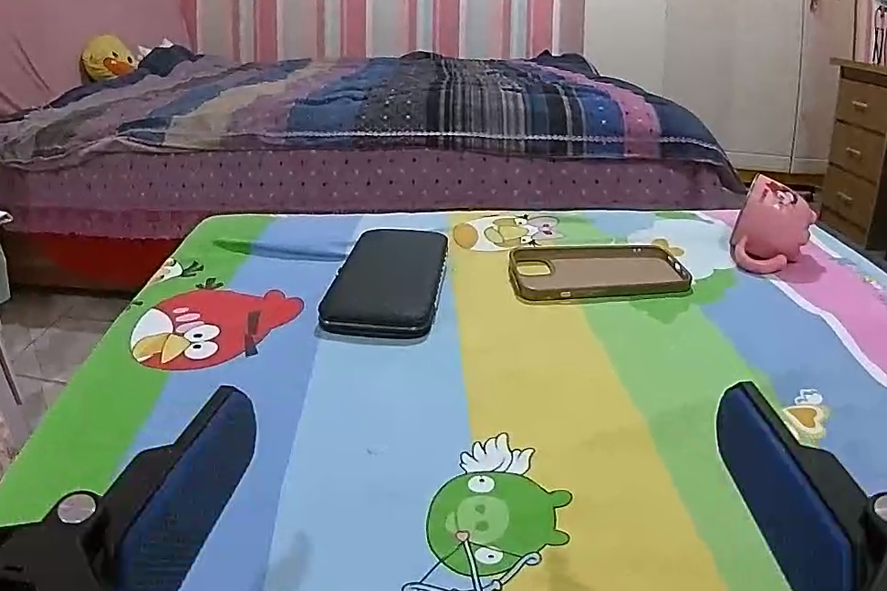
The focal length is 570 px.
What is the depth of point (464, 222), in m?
0.565
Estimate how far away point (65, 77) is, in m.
1.757
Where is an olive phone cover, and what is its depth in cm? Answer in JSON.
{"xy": [599, 272], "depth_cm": 47.2}
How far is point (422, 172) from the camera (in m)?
1.208
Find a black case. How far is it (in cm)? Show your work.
Location: (383, 282)
Edge pixels: (334, 278), (439, 288)
Size in pixels = sqrt((439 - 334)**2 + (288 - 278)**2) = 105 px
Physical size ~ 8.2 cm
Distance = focal length * physical size / size in pixels = 570 * 8.2 / 105 = 44.5 cm
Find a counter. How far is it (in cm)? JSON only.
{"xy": [391, 565], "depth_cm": 20.5}
